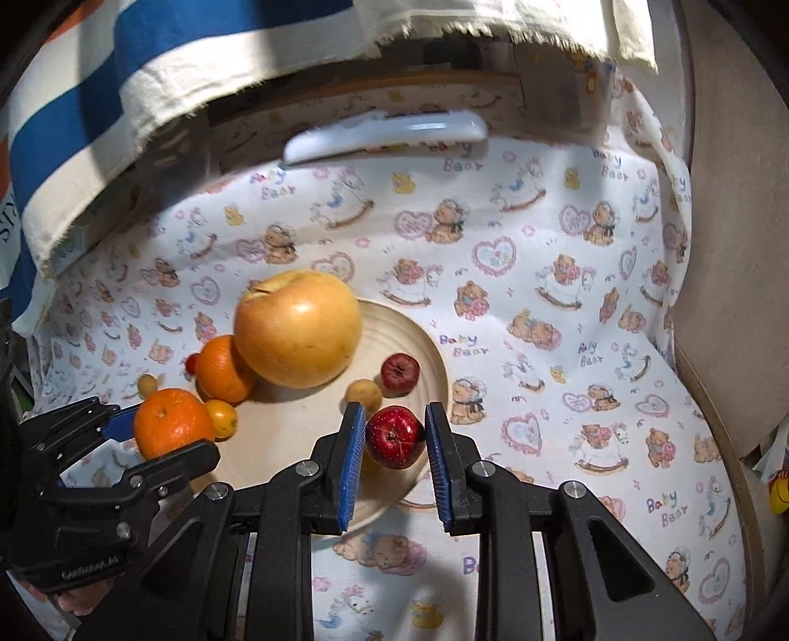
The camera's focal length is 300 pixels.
**Question:** If a short strip of tape had to go all the way around its width, which is it less likely to reach around, the round yellow fruit located at x=297, y=328 or the small dark red fruit located at x=401, y=368? Return JSON.
**Answer:** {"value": "the round yellow fruit"}

**Question:** Would the right arm have the shorter reach to the bear-print cloth located at x=541, y=261, if arms stood at the photo's left and right edges? Return JSON.
**Answer:** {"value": "yes"}

**Question:** Is the round yellow fruit located at x=297, y=328 less likely than the small dark red fruit located at x=401, y=368 to fit entirely within the robot hand? Return JSON.
**Answer:** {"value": "yes"}

